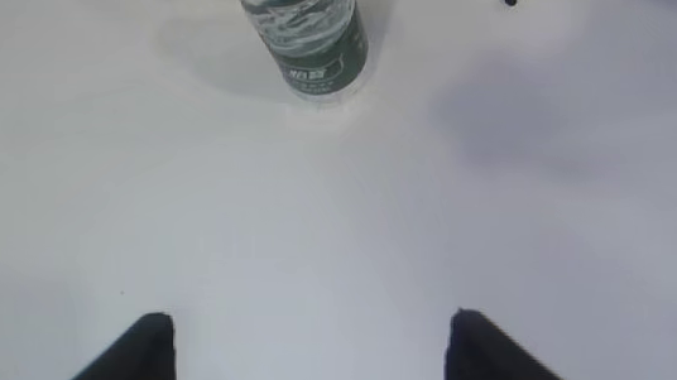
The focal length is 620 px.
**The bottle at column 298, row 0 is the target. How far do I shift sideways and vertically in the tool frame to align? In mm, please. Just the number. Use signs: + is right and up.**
-3, 52

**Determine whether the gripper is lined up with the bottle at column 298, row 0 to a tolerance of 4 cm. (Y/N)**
N.

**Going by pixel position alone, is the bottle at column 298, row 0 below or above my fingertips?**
Above.

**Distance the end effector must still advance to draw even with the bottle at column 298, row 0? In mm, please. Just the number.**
222

